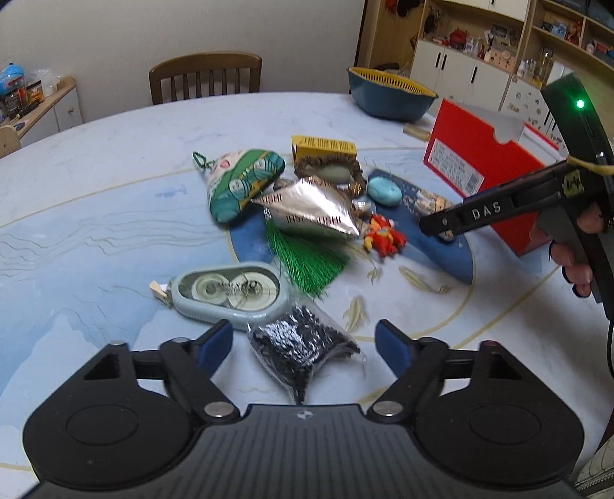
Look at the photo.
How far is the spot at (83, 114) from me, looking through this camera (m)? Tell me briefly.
Looks like 0.824 m.
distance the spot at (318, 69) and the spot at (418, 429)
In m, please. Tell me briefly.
About 1.459 m.
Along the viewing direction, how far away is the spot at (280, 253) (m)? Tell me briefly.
That's 0.232 m.
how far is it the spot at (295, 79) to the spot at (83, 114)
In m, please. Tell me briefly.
Just about 0.976 m.
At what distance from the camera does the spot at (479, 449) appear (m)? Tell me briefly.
The spot at (479, 449) sits about 0.040 m away.
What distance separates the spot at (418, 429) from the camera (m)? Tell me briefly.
It's about 0.050 m away.
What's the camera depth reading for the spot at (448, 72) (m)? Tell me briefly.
Approximately 1.808 m.
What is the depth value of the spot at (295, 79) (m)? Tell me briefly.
The camera is 1.170 m from the spot at (295, 79).
